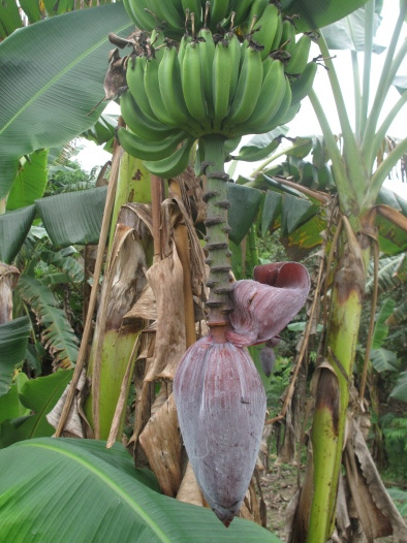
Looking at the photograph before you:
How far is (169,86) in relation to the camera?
0.72 metres

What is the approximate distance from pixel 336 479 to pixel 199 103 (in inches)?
45.5

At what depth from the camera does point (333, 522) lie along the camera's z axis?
143 cm

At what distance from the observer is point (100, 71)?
138cm

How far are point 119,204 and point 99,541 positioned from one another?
730 mm

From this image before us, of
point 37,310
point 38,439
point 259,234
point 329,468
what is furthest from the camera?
point 37,310

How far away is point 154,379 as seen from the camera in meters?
0.91

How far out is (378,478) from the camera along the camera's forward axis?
1480mm

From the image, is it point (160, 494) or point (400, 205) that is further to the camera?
point (400, 205)

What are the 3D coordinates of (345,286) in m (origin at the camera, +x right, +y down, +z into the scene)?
(0.40, 0.04, 1.46)

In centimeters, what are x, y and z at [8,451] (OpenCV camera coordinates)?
(-38, 36, 104)

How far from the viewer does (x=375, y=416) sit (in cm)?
503

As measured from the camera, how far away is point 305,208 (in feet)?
6.13

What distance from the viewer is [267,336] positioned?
0.63 metres

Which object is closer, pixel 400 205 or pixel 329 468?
pixel 329 468

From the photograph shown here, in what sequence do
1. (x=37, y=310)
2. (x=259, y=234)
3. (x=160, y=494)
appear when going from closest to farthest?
(x=160, y=494), (x=259, y=234), (x=37, y=310)

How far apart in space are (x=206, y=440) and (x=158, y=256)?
1.71 feet

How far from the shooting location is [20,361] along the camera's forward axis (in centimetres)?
166

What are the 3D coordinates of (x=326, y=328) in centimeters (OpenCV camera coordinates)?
(36, 17, 152)

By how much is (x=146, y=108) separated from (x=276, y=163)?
1983 millimetres

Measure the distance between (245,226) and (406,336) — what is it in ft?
15.4

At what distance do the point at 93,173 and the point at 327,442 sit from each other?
551 centimetres

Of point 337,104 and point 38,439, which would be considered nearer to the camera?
point 38,439
